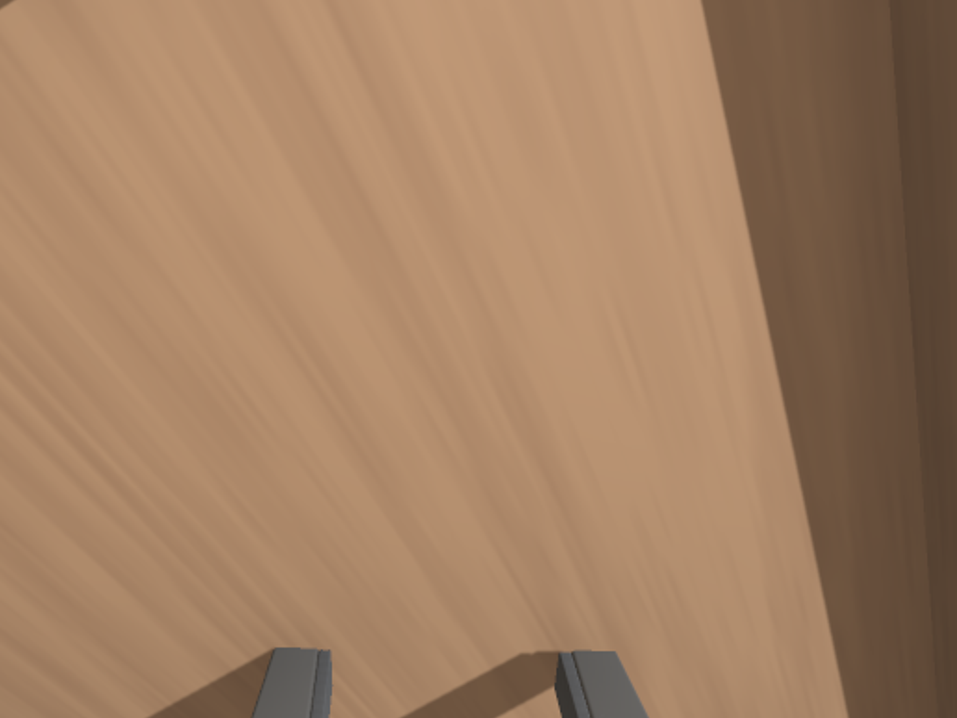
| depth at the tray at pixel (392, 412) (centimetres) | 11.3 |
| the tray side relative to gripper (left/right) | left |
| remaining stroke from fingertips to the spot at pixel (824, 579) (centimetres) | 0.6 |
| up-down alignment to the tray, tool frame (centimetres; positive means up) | 5.7 |
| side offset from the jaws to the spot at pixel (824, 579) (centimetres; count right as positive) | 7.0 |
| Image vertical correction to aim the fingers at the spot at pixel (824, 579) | up |
